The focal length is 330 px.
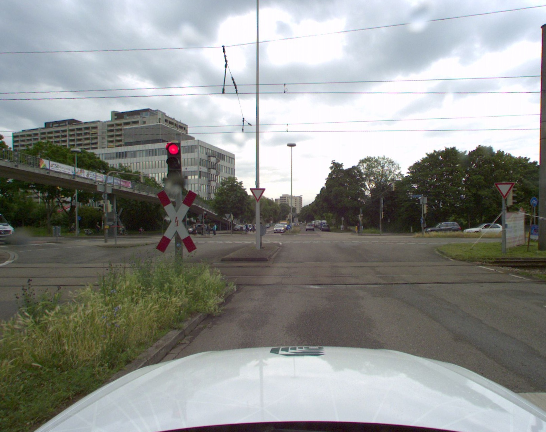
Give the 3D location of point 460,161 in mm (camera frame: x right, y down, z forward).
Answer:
(30106, -8532, 50440)

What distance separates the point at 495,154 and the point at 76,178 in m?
58.1

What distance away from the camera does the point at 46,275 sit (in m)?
10.6

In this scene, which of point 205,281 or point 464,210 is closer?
point 205,281

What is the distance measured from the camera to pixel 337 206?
214ft

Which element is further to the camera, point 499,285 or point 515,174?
point 515,174

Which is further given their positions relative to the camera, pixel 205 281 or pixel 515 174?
pixel 515 174

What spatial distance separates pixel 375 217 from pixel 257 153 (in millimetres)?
53534

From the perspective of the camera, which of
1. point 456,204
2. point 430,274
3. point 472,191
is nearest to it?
point 430,274

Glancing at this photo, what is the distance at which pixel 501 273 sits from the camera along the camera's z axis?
929 centimetres

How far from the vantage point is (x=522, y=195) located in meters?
47.9

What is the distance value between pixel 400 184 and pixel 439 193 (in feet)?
26.8

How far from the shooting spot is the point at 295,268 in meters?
11.1

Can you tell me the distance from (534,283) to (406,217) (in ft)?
168

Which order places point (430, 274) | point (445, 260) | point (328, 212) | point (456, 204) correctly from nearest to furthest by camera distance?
point (430, 274) < point (445, 260) < point (456, 204) < point (328, 212)

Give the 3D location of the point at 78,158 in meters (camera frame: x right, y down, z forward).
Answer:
(-31.49, -9.23, 56.07)

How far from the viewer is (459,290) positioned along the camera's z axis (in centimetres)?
706

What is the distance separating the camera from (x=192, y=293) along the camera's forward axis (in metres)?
6.04

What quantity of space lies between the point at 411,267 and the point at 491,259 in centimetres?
528

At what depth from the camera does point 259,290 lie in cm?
749

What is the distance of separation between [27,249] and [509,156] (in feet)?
207

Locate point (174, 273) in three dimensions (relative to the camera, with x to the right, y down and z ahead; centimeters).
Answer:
(-181, 107, 624)

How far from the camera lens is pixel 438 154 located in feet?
171
